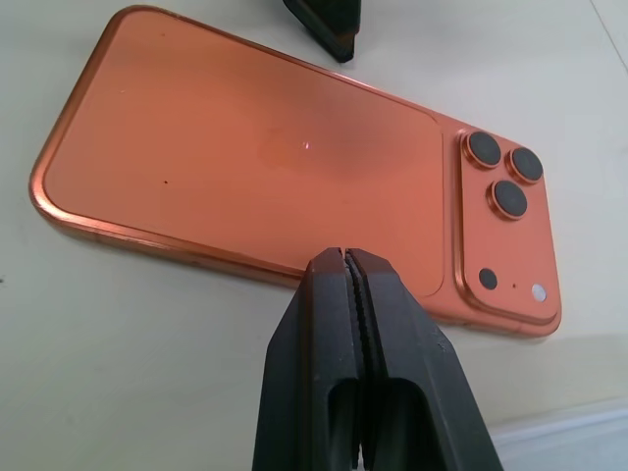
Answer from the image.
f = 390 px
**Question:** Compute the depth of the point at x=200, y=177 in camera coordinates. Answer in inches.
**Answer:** Its depth is about 4.0 in.

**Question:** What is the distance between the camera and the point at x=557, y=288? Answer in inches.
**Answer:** About 5.3 in.

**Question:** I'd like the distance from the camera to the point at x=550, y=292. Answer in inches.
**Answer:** The depth is 5.2 in.

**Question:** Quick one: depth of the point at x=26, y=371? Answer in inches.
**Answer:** Maybe 3.5 in.

